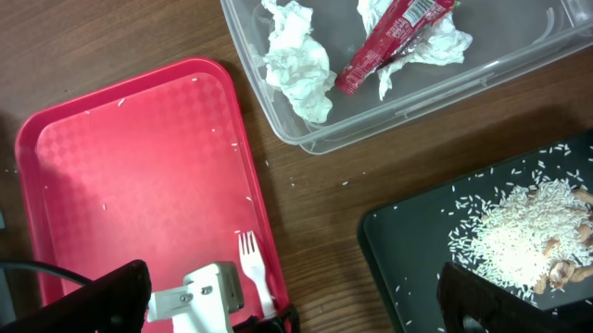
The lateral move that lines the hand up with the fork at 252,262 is 4.7 cm left.
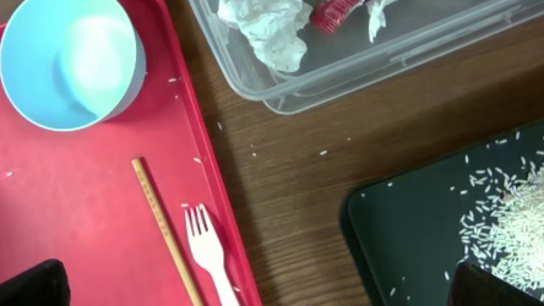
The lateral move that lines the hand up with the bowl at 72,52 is 17.0 cm left.
